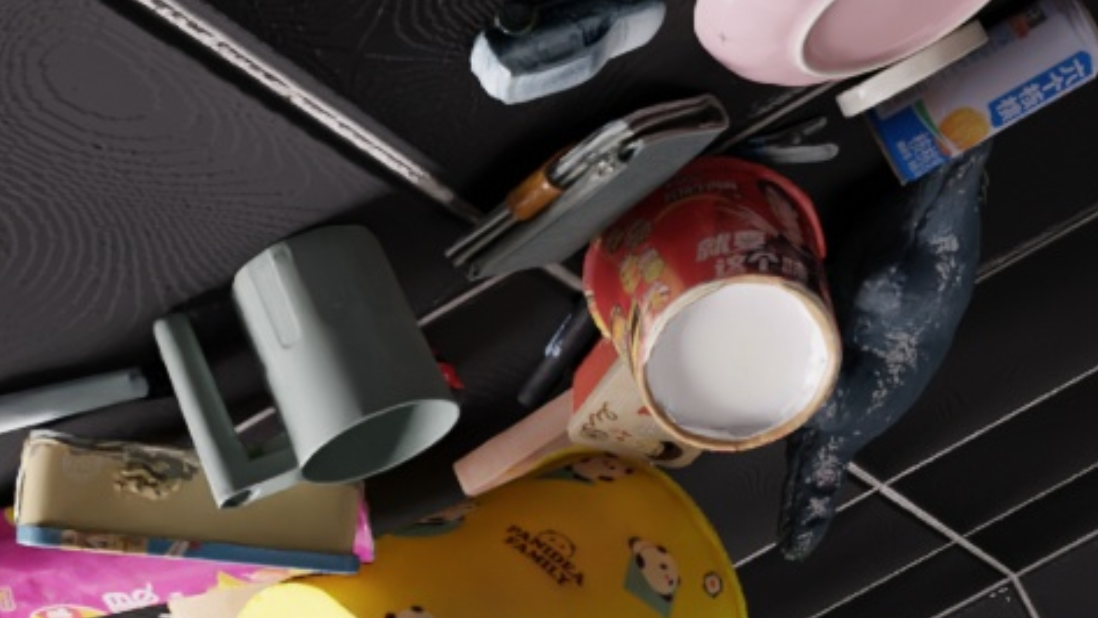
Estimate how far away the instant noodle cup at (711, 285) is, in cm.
114.6
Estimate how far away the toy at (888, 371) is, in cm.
135.6
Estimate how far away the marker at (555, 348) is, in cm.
131.2
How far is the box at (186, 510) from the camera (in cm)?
108.3
